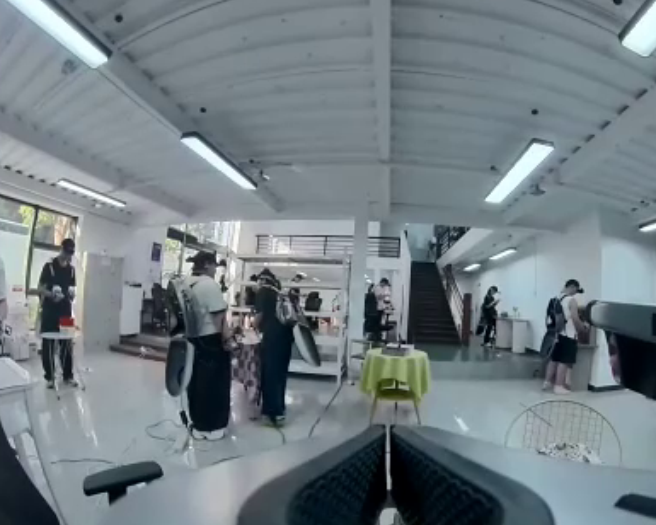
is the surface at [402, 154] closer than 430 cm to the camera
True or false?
True.
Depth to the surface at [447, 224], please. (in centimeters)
~388.9 cm.
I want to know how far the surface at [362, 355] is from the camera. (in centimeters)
~359.2 cm.
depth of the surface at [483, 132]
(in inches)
~81.5 in.
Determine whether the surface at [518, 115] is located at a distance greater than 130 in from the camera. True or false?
False.
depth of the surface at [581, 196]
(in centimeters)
~242.7 cm.
